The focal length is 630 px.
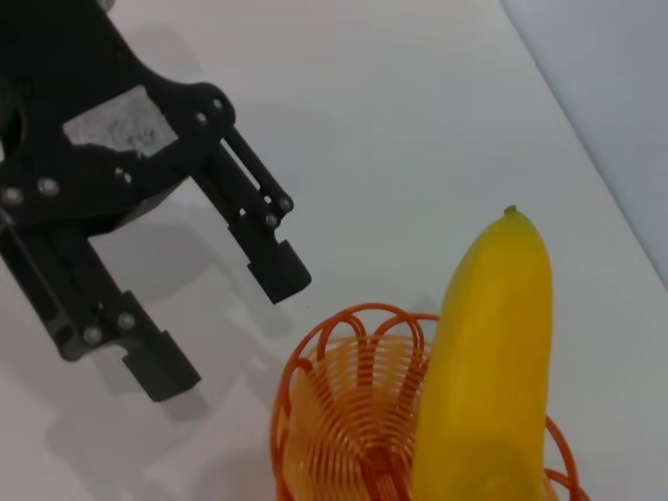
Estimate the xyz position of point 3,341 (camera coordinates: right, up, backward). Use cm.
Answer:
(-12.9, -3.5, -24.4)

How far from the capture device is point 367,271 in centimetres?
33.2

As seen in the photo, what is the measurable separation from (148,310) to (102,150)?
12.6 cm

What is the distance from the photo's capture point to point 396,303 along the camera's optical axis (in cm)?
32.6

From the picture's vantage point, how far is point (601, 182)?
46.4 centimetres

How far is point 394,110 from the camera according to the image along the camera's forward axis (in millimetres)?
424

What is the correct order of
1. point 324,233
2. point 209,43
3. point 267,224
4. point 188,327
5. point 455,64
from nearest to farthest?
point 267,224, point 188,327, point 324,233, point 209,43, point 455,64

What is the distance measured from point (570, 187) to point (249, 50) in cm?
23.8

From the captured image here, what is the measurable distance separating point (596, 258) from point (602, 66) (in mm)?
162

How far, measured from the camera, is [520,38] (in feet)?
1.815

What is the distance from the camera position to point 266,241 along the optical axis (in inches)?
8.34

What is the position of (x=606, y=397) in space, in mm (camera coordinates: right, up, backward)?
(142, -78, -341)

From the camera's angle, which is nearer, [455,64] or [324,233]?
[324,233]

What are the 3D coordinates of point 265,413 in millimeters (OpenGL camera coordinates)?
(-31, -68, -265)

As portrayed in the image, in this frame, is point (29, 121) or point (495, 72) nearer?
point (29, 121)

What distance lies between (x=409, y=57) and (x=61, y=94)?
0.351 metres

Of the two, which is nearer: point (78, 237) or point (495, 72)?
point (78, 237)

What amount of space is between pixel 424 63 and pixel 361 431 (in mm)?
304

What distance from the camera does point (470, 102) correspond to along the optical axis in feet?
1.522

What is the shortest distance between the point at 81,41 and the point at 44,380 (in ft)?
0.454

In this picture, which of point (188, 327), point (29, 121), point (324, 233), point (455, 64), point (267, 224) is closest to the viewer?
point (29, 121)

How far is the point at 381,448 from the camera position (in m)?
0.268

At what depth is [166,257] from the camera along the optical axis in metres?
0.293
